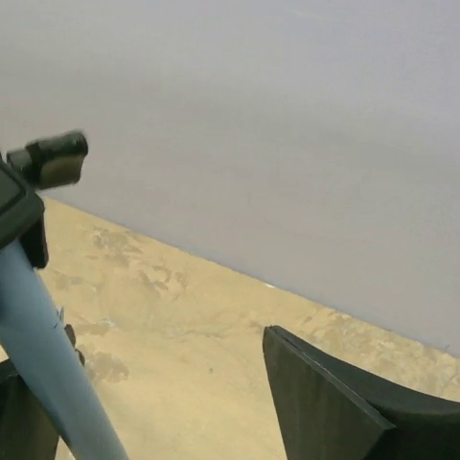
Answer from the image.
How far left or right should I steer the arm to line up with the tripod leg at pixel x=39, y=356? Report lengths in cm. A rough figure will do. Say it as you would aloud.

Left by three centimetres.

